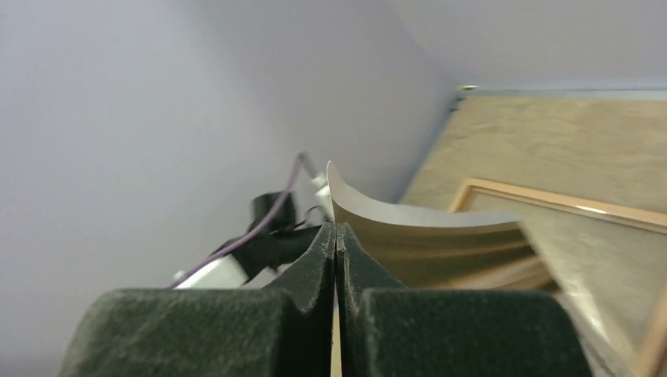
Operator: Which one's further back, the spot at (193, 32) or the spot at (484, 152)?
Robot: The spot at (484, 152)
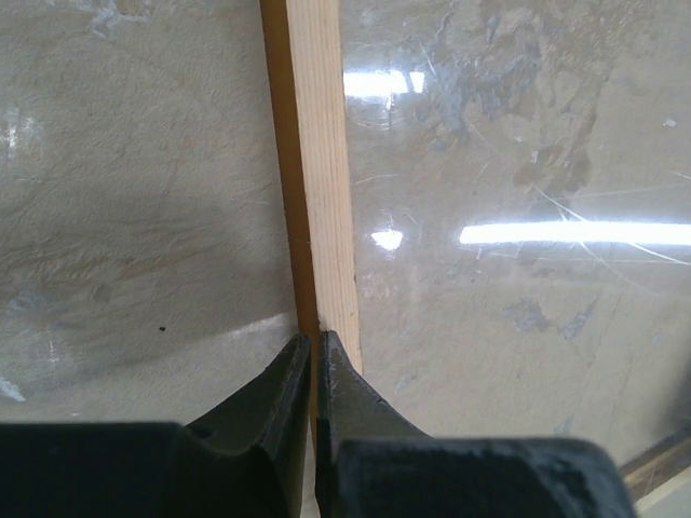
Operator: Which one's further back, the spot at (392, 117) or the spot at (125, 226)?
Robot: The spot at (392, 117)
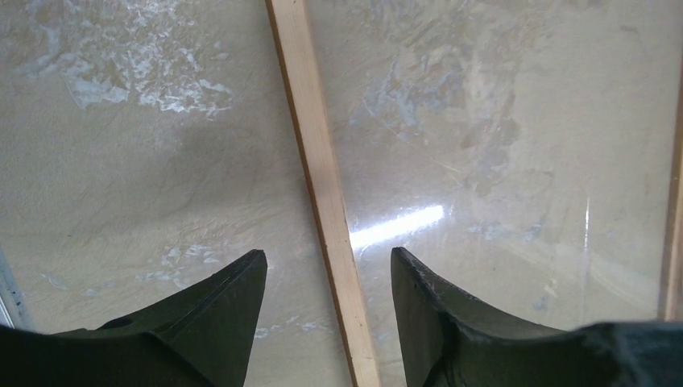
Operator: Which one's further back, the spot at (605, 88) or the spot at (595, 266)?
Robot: The spot at (595, 266)
